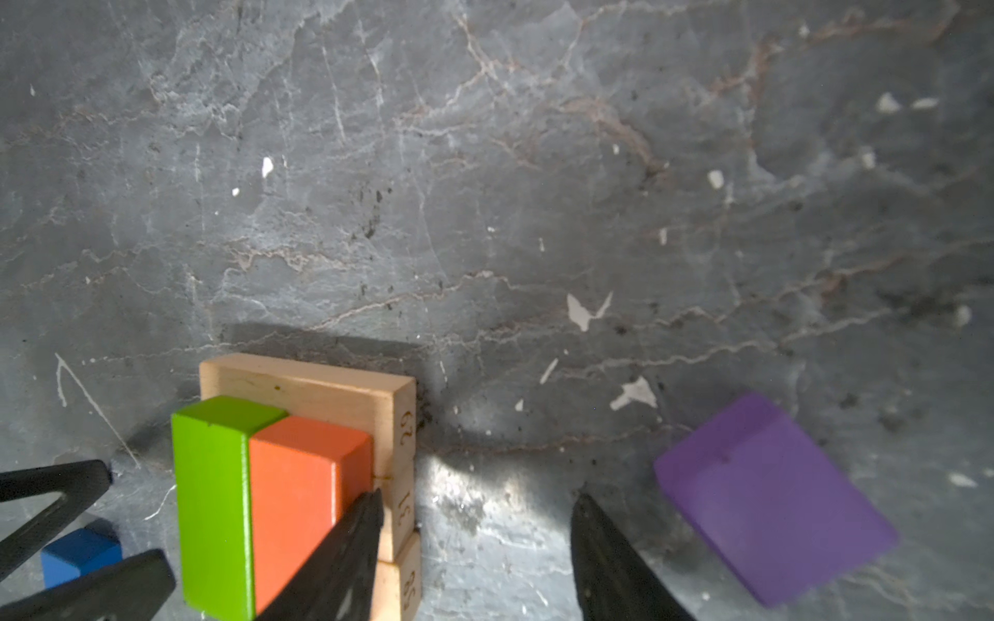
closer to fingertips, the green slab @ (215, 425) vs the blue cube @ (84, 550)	green slab
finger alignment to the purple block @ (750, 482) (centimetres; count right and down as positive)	5.8, -2.6
